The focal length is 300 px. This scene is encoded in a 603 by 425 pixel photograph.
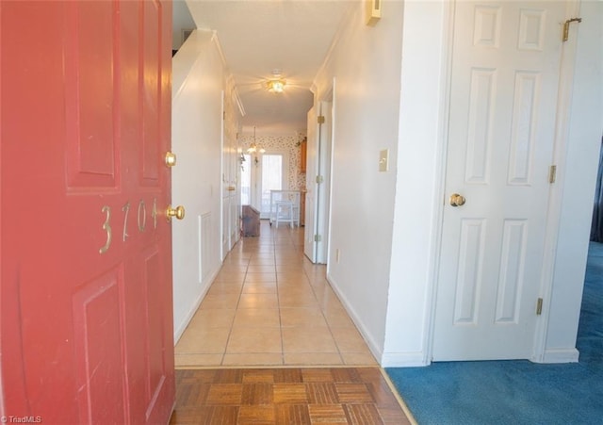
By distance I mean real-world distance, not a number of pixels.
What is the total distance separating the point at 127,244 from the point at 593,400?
206 centimetres

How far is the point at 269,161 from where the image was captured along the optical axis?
823 centimetres

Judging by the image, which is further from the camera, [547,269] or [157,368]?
[547,269]

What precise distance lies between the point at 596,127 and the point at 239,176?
466cm

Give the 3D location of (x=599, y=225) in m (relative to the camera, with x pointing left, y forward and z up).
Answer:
(-5.92, 6.02, -0.26)

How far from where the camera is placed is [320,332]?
199 cm

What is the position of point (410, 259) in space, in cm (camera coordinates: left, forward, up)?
(-56, 157, -24)

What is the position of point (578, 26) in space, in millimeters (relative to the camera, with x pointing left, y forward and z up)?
(-1385, 1514, 927)

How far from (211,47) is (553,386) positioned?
3227mm

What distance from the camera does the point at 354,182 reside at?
7.44 feet

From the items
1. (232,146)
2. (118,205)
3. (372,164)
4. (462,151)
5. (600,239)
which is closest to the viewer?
(118,205)

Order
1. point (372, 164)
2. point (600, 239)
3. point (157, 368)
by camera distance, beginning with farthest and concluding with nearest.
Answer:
point (600, 239) > point (372, 164) > point (157, 368)

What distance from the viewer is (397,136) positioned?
1514 mm

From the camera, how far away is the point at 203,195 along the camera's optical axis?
8.11 ft

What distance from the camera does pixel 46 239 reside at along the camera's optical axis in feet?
1.63

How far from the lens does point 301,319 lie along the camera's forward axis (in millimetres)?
2156

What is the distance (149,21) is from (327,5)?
1.73 m

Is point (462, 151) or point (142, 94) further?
point (462, 151)

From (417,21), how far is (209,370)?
6.57 feet

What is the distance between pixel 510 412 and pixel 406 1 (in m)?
1.92

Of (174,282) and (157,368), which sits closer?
(157,368)

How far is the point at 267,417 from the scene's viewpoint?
125 centimetres

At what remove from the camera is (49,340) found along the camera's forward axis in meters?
0.51
